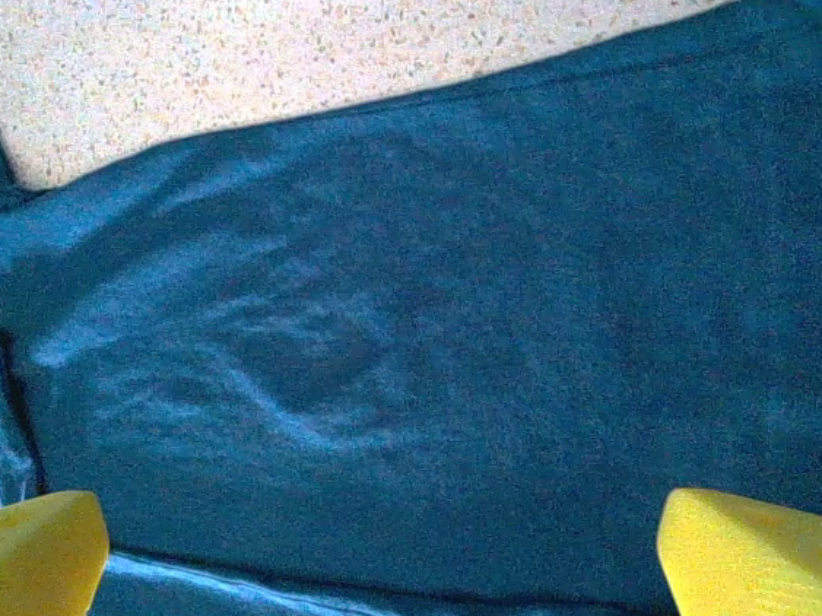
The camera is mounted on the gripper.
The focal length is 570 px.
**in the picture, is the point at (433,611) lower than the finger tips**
Yes.

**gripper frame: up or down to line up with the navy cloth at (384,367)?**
Down.

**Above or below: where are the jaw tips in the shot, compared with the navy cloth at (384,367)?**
Below.

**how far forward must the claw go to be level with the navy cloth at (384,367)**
0.141 m.

